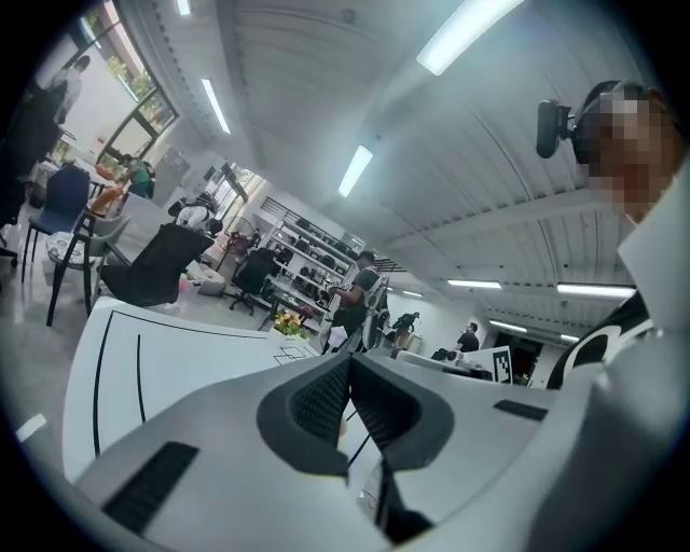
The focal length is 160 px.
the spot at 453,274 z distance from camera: 3.73 metres
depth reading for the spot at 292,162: 2.79 metres
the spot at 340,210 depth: 3.85 metres
